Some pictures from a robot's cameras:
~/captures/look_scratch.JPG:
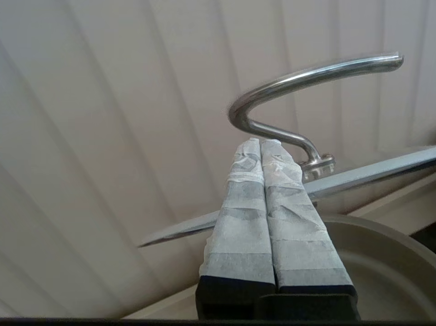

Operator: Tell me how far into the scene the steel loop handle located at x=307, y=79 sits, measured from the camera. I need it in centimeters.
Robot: 15.6 cm
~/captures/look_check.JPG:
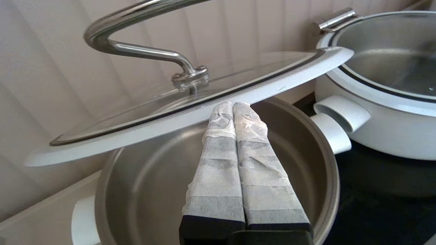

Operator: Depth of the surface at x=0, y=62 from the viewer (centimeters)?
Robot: 31.0 cm
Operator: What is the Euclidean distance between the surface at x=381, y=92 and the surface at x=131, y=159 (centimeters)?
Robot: 38.5 cm
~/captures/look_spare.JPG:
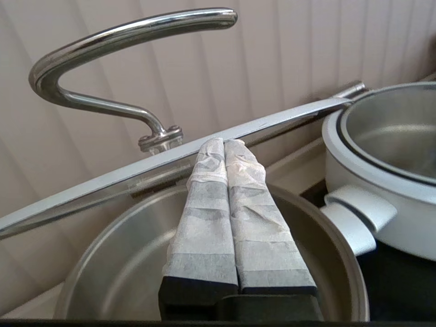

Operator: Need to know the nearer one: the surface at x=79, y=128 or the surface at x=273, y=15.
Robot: the surface at x=79, y=128
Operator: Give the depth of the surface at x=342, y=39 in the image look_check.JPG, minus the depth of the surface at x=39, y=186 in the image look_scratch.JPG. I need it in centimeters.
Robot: 11.9 cm
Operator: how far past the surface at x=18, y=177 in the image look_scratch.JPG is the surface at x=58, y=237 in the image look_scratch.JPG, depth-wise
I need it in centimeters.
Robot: 6.0 cm
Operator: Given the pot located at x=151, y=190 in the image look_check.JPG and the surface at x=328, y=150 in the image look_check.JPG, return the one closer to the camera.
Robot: the surface at x=328, y=150 in the image look_check.JPG
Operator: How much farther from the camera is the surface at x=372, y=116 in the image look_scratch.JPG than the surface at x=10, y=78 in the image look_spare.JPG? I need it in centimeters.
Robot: 15.4 cm
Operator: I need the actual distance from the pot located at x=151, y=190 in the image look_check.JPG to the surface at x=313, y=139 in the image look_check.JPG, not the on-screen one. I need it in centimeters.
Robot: 27.3 cm
